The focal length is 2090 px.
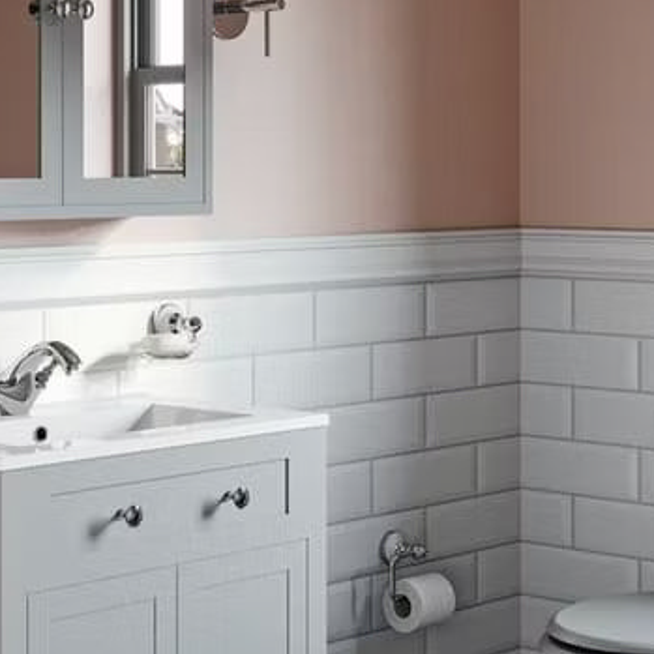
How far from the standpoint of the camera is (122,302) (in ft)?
12.4

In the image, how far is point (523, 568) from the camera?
15.4 ft

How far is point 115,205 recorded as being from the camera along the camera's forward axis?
3572mm

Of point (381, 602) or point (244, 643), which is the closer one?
point (244, 643)

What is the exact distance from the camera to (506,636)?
4.67 meters

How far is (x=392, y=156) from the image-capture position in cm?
436

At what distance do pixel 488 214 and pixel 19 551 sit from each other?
72.9 inches

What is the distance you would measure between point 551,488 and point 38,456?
1.83 m

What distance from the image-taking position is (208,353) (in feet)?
13.0

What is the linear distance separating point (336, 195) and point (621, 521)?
96 cm

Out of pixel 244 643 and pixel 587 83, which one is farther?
pixel 587 83

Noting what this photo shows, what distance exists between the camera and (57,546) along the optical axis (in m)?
3.08

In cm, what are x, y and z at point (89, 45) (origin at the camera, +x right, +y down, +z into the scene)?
(-39, -47, 351)

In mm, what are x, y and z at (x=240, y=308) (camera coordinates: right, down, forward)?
(-164, -35, 4006)

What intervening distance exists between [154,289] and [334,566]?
2.46ft

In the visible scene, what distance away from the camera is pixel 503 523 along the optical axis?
4643 millimetres

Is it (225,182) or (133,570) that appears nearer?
(133,570)

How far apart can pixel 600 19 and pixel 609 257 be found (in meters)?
0.51

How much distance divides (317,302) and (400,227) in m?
0.30

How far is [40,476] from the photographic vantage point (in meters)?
3.05

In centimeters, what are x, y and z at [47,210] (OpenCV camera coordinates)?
(-46, -19, 345)
